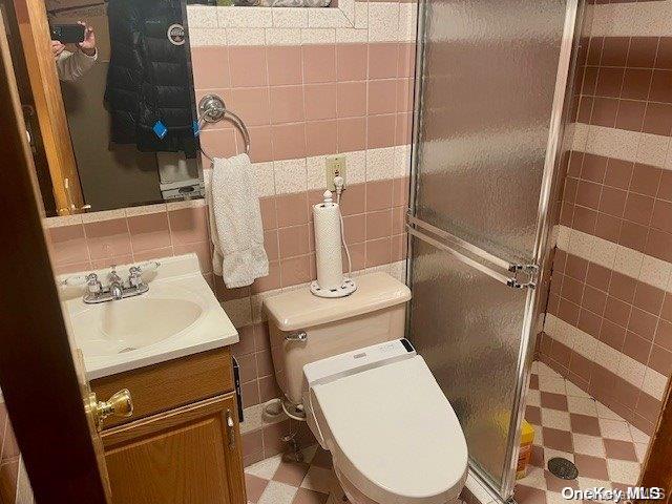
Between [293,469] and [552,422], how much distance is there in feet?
3.62

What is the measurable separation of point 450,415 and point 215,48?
1.25 metres

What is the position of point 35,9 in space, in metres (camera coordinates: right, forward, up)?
(-0.72, 1.21, 0.58)

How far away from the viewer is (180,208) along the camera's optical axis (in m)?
1.51

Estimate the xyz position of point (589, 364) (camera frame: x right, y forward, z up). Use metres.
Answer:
(1.13, 2.24, -0.50)

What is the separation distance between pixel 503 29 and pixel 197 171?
0.93 metres

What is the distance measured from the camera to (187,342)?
1.21 meters

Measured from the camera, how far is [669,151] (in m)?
1.77

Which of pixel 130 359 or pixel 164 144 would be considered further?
pixel 164 144

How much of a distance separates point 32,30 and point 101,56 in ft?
0.51

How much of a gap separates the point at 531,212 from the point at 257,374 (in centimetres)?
108

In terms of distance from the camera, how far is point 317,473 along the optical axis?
191 cm

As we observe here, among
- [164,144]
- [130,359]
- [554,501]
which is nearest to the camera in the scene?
[130,359]

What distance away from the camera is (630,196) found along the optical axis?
1.93 metres

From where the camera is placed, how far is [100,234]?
1432 millimetres

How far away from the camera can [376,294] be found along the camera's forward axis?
66.9 inches

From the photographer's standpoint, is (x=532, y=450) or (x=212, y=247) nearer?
(x=212, y=247)

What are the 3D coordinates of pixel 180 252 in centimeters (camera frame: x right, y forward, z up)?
(-48, 156, 0)

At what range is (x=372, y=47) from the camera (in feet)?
5.31

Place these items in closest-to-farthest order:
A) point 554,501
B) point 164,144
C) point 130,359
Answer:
1. point 130,359
2. point 164,144
3. point 554,501

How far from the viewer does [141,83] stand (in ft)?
4.49

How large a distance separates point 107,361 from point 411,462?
0.81 m

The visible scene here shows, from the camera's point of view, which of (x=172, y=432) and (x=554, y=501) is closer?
(x=172, y=432)
